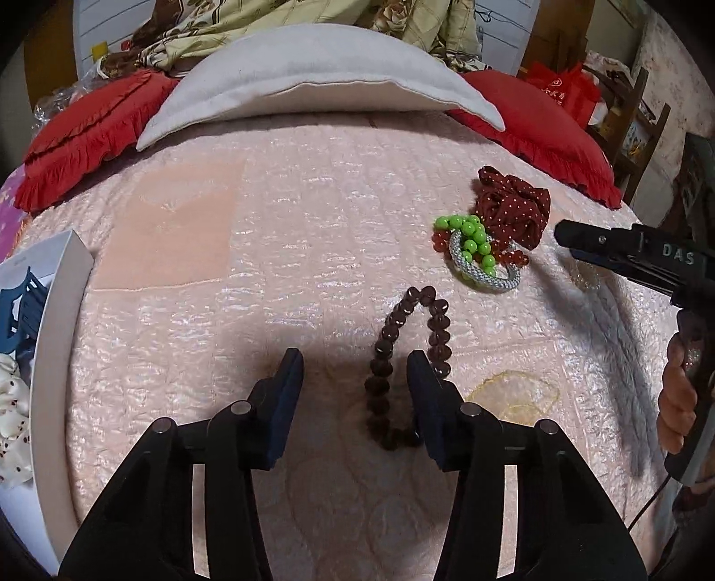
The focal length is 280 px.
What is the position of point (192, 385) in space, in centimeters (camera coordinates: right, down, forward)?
(-7.7, 4.5, 11.0)

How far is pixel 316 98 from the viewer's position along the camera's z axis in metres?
0.232

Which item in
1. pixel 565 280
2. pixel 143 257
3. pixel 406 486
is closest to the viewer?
pixel 406 486

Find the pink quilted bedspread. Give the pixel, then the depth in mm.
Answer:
(277, 224), 172 mm

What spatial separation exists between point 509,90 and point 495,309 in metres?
0.433

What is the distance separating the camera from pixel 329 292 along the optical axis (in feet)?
0.487

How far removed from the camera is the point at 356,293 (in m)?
0.150

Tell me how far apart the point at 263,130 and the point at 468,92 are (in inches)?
9.29

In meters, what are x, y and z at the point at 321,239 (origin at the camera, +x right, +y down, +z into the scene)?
(-0.020, -0.033, 0.169)

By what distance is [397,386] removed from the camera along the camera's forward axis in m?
0.124

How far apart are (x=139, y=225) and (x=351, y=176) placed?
175mm

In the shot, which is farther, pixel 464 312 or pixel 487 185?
pixel 487 185

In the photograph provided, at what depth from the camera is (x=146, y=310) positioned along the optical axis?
4.95 inches

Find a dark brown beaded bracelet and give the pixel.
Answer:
[405,358]

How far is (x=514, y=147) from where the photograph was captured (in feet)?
0.996

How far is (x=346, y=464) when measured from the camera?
10.2 centimetres

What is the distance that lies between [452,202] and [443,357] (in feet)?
0.453

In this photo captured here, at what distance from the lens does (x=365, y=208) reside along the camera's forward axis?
0.623ft

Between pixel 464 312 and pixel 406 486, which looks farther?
pixel 464 312
